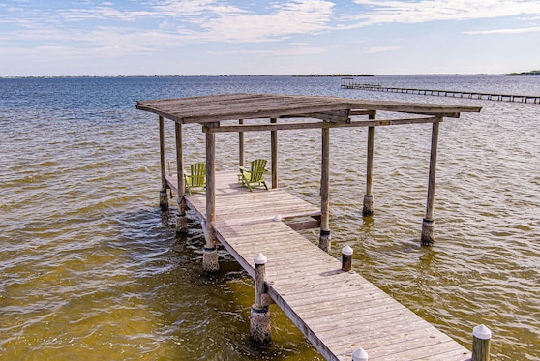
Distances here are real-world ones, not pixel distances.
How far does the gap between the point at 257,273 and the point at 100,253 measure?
5669 millimetres

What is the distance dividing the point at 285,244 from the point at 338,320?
9.45 feet

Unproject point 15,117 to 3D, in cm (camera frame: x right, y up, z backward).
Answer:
(-2381, 587, -4168)

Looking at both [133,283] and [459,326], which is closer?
[459,326]

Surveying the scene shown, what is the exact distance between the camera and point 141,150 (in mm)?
25237

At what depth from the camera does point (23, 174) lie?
18520 mm

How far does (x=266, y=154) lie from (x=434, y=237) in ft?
46.0

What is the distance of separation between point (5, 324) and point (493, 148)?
24649mm

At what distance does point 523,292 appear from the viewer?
9.30 metres

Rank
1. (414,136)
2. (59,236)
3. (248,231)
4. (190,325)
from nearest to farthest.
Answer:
(190,325)
(248,231)
(59,236)
(414,136)

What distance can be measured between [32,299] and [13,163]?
558 inches

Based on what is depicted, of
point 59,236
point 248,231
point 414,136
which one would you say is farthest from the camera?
point 414,136

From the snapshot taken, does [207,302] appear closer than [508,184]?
Yes

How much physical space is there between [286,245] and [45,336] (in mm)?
4545

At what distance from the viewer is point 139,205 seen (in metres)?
15.1

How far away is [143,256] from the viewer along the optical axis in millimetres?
10987

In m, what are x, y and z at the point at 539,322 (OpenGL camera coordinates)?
(4.79, -2.53, -8.26)

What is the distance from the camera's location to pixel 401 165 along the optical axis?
21220 millimetres

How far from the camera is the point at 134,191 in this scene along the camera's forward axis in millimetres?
16805

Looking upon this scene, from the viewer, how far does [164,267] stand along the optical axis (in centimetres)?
1037

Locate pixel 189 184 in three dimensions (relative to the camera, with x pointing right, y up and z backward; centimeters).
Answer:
(-220, -11, -1231)

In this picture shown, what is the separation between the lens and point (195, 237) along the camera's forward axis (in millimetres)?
12204

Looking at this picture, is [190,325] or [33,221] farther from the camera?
[33,221]
